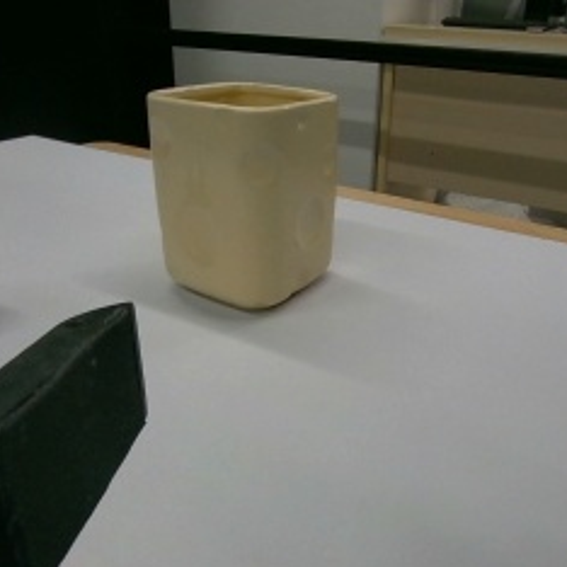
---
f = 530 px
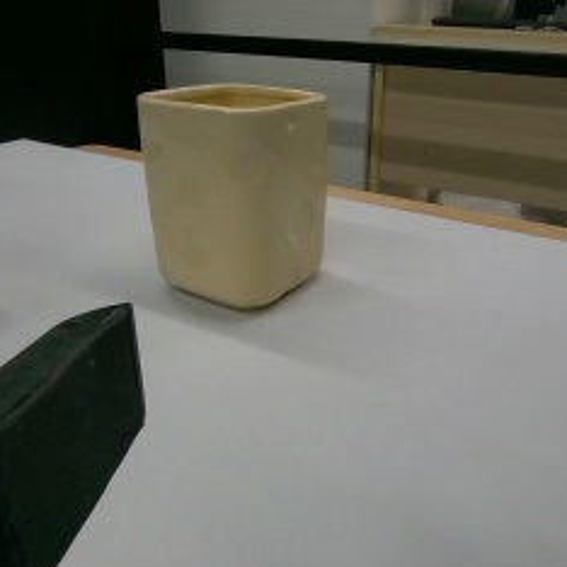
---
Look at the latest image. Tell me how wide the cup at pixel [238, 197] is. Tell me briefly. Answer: Roughly 9.7 cm.
